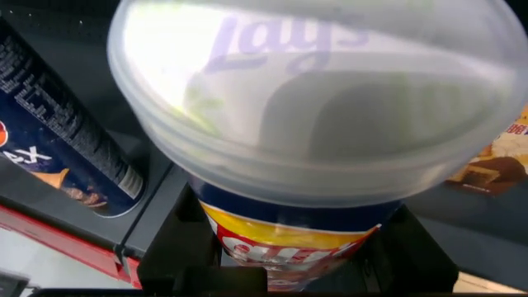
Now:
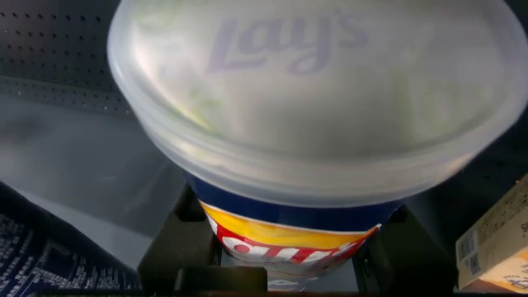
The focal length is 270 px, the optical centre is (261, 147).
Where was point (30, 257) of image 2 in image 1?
[34, 77]
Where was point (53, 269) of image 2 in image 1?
[49, 94]
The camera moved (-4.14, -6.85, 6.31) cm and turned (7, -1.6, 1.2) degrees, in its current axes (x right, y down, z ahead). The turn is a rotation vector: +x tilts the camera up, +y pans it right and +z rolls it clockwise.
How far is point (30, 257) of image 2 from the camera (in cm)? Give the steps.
Same point in image 1: (34, 77)
Lens distortion: small
Without the rotation = (34, 77) rotated by (-7, 1.6, -1.2) degrees = (50, 117)
Disparity in y = 117 − 257 = -140 px
Pixels from centre = 117 − 147 = -30 px
Depth = (focal length × move down − pixels from centre × move ahead) / disparity = (270 × (-6.85) − (-30) × 6.31) / (-140) = (-1849.5 − (-189.3)) / (-140) = -1660.2 / (-140) = 11.9 cm
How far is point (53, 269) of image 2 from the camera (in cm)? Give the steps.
Same point in image 1: (49, 94)
Lens distortion: small
Without the rotation = (49, 94) rotated by (-7, 1.6, -1.2) degrees = (63, 133)
Disparity in y = 133 − 269 = -136 px
Pixels from centre = 133 − 147 = -14 px
Depth = (focal length × move down − pixels from centre × move ahead) / disparity = (270 × (-6.85) − (-14) × 6.31) / (-136) = (-1849.5 − (-88.34)) / (-136) = -1761.16 / (-136) = 12.9 cm
